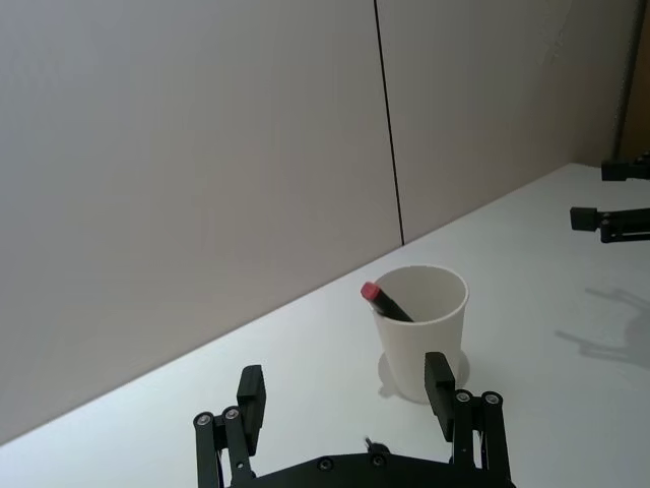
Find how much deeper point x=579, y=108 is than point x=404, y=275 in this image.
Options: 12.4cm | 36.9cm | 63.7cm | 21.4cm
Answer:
36.9cm
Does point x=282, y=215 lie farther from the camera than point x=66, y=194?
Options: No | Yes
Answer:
Yes
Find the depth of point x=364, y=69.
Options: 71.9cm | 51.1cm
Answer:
51.1cm
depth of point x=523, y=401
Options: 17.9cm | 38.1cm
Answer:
38.1cm
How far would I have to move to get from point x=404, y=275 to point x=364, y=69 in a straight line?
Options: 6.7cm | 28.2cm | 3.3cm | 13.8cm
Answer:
28.2cm
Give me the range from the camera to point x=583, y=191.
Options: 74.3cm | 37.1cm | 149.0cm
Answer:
74.3cm
